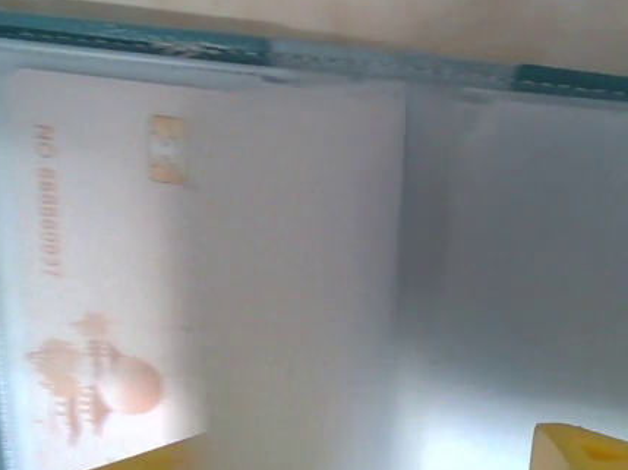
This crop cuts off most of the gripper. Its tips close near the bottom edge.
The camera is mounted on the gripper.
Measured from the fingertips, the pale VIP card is 6.3 centimetres away.
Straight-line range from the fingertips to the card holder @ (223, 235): 4.8 centimetres.
